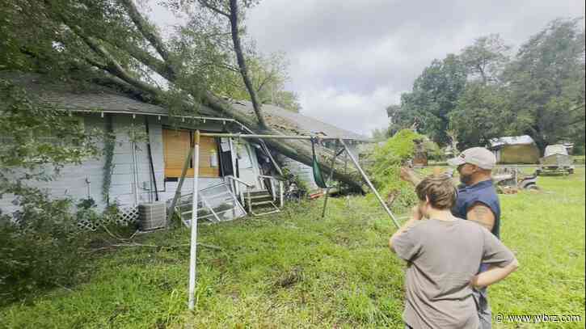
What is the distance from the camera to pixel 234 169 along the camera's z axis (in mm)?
7785

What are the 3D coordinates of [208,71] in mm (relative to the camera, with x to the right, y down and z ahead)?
(-2096, -2296, 5691)

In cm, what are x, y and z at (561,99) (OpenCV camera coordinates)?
(407, -98, 350)

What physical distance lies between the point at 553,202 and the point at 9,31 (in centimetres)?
1149

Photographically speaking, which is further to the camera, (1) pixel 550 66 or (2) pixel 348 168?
(2) pixel 348 168

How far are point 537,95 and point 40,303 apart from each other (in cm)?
892

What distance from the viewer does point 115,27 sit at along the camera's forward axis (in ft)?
15.4

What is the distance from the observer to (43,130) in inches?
117

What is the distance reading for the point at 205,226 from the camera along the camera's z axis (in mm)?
5469

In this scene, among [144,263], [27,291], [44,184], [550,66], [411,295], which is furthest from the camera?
[44,184]

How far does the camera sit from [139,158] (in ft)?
20.6

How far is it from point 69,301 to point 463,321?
3682 millimetres

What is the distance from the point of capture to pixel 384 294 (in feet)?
8.78

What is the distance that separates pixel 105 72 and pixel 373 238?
7979 mm

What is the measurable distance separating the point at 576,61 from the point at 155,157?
8156 millimetres

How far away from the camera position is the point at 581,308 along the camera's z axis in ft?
8.13

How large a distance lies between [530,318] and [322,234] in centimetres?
293

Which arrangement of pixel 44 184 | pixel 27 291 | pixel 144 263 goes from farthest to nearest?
pixel 44 184 > pixel 144 263 > pixel 27 291

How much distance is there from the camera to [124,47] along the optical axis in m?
5.14

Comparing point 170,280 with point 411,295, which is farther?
point 170,280

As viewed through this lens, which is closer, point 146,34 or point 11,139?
point 11,139

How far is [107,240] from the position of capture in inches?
189

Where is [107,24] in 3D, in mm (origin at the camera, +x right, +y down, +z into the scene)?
(-3640, -2750, 4531)
